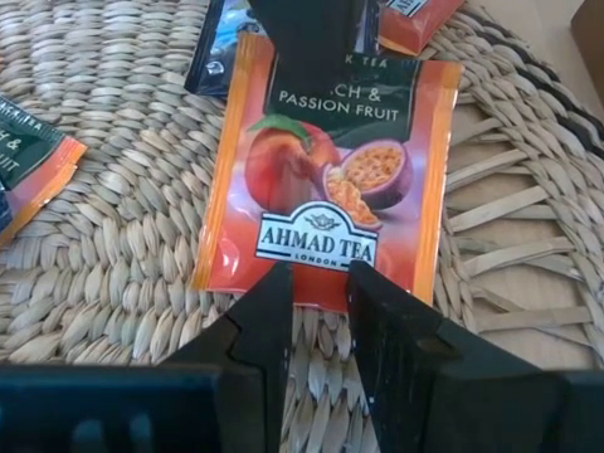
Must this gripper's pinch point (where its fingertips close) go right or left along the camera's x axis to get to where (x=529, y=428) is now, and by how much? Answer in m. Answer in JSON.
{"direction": "right", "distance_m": 0.020}

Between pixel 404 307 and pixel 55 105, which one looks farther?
pixel 55 105

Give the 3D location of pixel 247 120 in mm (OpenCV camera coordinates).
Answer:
(-16, -32, 121)

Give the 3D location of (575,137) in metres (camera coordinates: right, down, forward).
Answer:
(0.090, -0.029, 0.138)

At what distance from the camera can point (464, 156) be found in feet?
0.440

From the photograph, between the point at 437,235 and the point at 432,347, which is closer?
the point at 432,347

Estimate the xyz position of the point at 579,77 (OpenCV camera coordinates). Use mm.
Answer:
(103, -56, 157)

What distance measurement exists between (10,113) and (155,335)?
93mm

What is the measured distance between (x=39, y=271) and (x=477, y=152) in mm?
139

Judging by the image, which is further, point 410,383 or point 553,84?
point 553,84

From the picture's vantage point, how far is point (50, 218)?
4.69 inches

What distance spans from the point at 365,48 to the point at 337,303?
0.285 ft

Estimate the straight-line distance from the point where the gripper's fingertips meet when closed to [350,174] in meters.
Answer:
0.035

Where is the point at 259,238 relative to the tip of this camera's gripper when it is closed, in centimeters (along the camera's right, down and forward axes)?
(-1.6, -1.5, 0.1)

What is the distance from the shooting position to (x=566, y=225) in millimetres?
118

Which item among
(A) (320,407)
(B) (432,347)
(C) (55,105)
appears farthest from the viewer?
(C) (55,105)

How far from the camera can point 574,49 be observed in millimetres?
165

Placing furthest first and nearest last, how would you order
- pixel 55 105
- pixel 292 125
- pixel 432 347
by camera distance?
1. pixel 55 105
2. pixel 292 125
3. pixel 432 347

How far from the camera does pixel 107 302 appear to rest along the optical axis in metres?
0.109

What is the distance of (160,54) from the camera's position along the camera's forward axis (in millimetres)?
151

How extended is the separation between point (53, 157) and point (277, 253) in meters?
0.081

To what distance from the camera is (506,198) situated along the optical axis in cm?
12.3

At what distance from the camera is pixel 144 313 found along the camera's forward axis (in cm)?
10.7

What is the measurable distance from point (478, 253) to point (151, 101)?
11.7 centimetres

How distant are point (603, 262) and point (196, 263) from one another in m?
0.109

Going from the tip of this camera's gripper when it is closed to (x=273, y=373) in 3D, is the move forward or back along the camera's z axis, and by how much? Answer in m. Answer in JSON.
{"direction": "back", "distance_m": 0.036}

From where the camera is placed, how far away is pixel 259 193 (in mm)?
114
